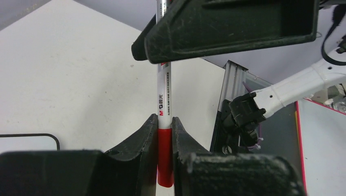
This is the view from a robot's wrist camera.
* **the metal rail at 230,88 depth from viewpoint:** 655 mm.
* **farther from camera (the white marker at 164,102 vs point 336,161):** Point 336,161.
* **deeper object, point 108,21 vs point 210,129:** Point 108,21.
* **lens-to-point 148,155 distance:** 81 mm.
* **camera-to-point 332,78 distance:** 353 mm.
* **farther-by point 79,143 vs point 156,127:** 297 mm.
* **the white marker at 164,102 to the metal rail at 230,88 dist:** 576 mm.
